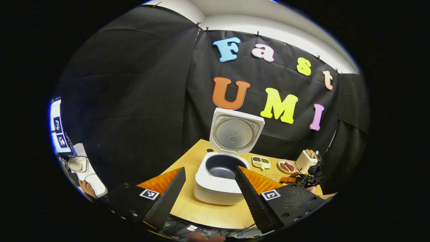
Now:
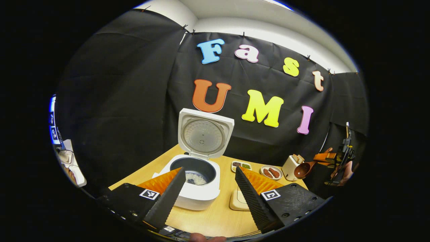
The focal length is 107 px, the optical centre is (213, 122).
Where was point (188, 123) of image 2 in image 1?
[221, 122]
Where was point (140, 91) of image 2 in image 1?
[159, 90]
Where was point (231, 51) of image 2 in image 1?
[248, 50]
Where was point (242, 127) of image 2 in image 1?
hidden
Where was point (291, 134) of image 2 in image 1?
[304, 130]
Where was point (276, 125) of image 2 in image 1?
[291, 121]
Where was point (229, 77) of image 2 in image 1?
[248, 75]
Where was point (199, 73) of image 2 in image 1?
[217, 70]
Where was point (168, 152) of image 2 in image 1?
[191, 150]
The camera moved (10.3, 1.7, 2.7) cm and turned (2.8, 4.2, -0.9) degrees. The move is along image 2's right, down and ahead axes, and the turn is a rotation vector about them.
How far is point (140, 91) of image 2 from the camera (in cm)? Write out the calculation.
In image 1: (159, 90)
Lens distortion: too large to triangulate
Estimated depth ≈ 60.8 cm
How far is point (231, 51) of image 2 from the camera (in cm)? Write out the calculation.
In image 1: (248, 50)
Lens distortion: too large to triangulate
Estimated depth ≈ 74.7 cm
